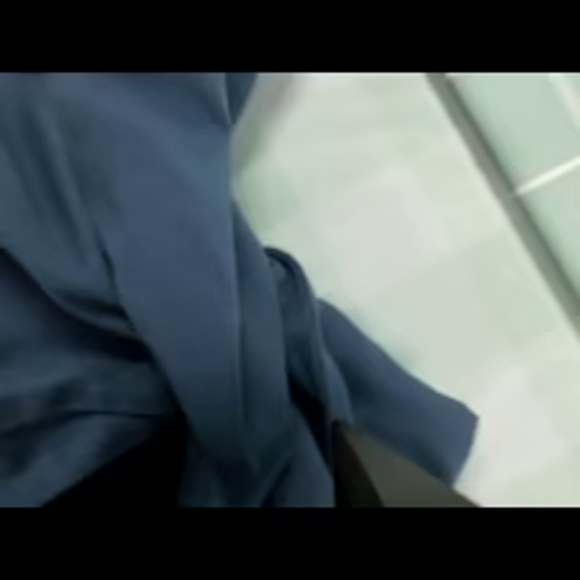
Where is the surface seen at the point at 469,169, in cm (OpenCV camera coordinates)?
(8.2, -5.7, 22.3)

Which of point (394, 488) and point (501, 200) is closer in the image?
point (394, 488)

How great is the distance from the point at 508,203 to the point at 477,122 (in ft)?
0.106

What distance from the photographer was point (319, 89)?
22.7 cm

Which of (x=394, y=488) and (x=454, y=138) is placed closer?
(x=394, y=488)

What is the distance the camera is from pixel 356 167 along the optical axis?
22.6 cm

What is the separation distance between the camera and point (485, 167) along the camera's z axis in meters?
0.223

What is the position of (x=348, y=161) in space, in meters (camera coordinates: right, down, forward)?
(0.037, -0.061, 0.227)

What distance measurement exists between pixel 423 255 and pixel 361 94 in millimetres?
66

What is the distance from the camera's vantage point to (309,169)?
0.746 ft

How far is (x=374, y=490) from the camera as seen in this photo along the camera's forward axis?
0.147 m

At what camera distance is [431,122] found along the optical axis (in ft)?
0.734

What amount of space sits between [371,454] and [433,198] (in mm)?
110

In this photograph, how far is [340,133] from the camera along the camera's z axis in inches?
8.93

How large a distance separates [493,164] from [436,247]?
3.7 centimetres

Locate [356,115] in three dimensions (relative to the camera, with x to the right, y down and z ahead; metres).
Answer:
(0.040, -0.079, 0.226)

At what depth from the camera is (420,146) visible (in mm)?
224

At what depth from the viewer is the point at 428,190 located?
0.225 metres

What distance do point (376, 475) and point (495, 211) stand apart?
124 mm

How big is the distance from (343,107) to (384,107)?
16 millimetres
